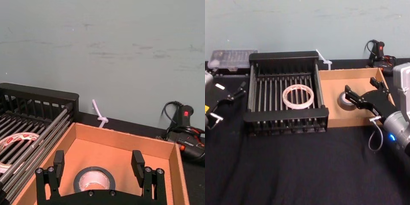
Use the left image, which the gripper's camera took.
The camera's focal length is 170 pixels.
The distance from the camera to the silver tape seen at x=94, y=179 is 0.260 metres.
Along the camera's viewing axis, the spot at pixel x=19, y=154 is 0.299 metres out.
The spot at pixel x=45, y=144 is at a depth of 0.256 metres.
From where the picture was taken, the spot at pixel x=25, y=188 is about 0.209 metres away.
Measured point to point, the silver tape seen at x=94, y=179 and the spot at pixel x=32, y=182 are 0.093 metres apart.
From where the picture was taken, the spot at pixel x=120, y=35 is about 0.353 metres away.
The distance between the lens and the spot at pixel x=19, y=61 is 0.463 metres.
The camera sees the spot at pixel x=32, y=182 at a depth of 0.219 metres.
